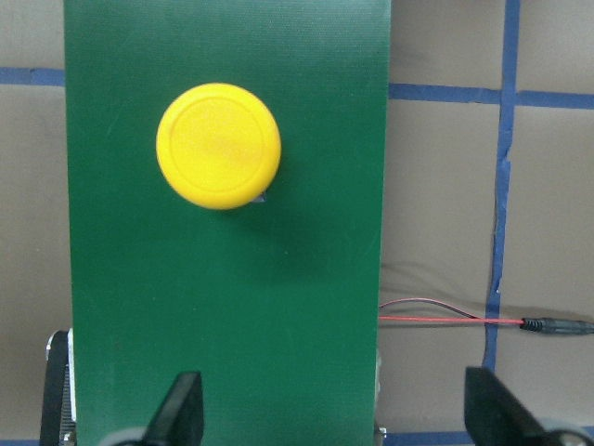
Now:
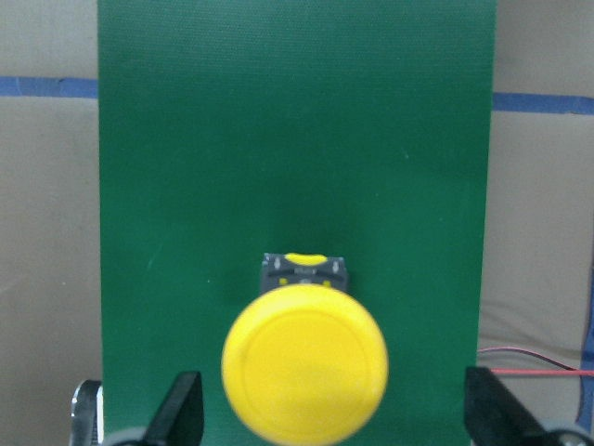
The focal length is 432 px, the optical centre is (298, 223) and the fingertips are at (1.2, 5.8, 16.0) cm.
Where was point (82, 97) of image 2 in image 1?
[51, 85]
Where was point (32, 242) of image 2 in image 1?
[8, 213]
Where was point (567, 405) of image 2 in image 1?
[473, 350]
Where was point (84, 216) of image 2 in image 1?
[55, 190]
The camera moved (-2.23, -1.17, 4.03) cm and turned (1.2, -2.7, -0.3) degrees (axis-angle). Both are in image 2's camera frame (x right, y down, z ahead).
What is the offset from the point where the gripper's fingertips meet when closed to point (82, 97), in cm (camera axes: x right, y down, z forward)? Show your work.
Match in image 1: (51, 85)
Lens distortion: small
With the camera's turn undone = (51, 85) rotated by (-1.2, 2.7, 0.3) degrees = (79, 97)
Parallax in x = 79 - 82 = -3 px, too small to triangulate
Depth by eye ≈ 23.2 cm
Right of the camera = (x - centre x) · depth / focal length = (82 - 298) · 23.2 / 432 = -11.6 cm
Down from the camera = (y - centre y) · depth / focal length = (97 - 223) · 23.2 / 432 = -6.8 cm
From the fingertips = (right, down, depth) - fingertips = (-11.6, -6.8, 23.2) - (1.2, 5.8, 16.0) = (-12.8, -12.6, 7.2) cm
Would the fingertips close on that exact spot? no
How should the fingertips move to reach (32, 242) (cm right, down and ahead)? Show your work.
Match in image 1: (8, 213)
Lens distortion: small
With the camera's turn undone = (8, 213) rotated by (-1.2, 2.7, 0.3) degrees = (37, 221)
Parallax in y = 221 - 242 = -21 px
Pixels from centre = 221 - 223 = -2 px
Depth = (focal length · move down - pixels from centre · move ahead) / parallax = (432 · (-1.17) - (-2) · 4.03) / (-21) = (-505.44 - (-8.06)) / (-21) = -497.38 / (-21) = 23.7 cm
Right of the camera = (x - centre x) · depth / focal length = (32 - 298) · 23.7 / 432 = -14.6 cm
Down from the camera = (y - centre y) · depth / focal length = (242 - 223) · 23.7 / 432 = 1.0 cm
From the fingertips = (right, down, depth) - fingertips = (-14.6, 1.0, 23.7) - (1.2, 5.8, 16.0) = (-15.8, -4.8, 7.7) cm
Would the fingertips close on that exact spot? no
